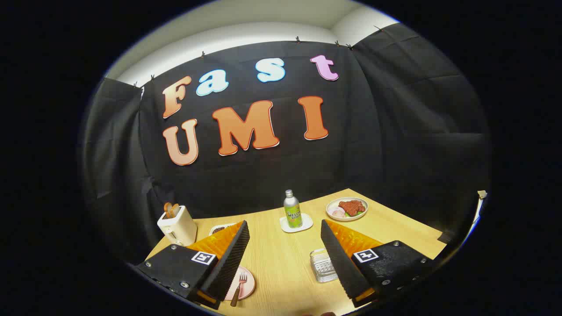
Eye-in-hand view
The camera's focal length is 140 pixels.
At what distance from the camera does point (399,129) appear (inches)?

Around 25.9 in.

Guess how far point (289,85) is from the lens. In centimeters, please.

Depth: 71.1 cm.

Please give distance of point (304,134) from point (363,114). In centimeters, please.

About 42.6 cm.

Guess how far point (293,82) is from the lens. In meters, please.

Estimated at 0.707 m.

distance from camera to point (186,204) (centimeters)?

The camera is 81.8 cm from point (186,204).

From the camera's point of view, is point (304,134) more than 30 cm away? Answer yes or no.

yes

